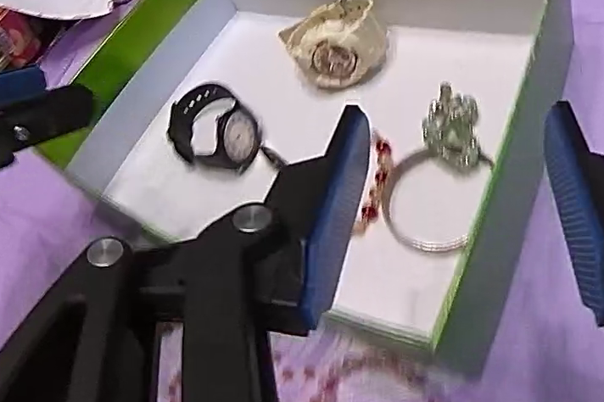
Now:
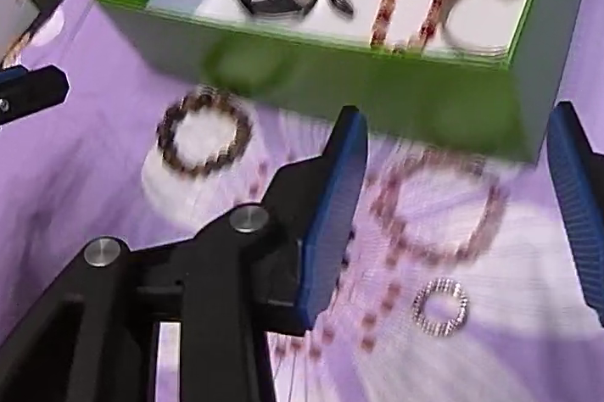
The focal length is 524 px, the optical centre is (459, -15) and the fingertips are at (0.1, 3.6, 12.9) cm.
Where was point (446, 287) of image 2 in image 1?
out of view
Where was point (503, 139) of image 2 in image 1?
[448, 344]
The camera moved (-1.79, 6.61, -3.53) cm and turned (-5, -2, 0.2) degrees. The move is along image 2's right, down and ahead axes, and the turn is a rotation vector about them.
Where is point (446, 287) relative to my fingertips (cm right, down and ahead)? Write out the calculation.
Match in image 1: out of view, so can't triangulate
Depth ~ 18.4 cm
Right of the camera ~ -0.5 cm
Down from the camera ~ 12.1 cm
From the fingertips = (right, down, depth) - fingertips = (-0.5, 12.1, 18.4) - (0.1, 3.6, 12.9) = (-0.6, 8.5, 5.5) cm
Would the fingertips close on that exact spot? no
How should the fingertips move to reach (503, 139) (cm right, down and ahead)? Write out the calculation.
Match in image 1: (448, 344)
Lens distortion: too large to triangulate
Depth ~ 20.6 cm
Right of the camera ~ 1.8 cm
Down from the camera ~ 6.3 cm
From the fingertips = (right, down, depth) - fingertips = (1.8, 6.3, 20.6) - (0.1, 3.6, 12.9) = (1.7, 2.7, 7.7) cm
Would the fingertips close on that exact spot? no
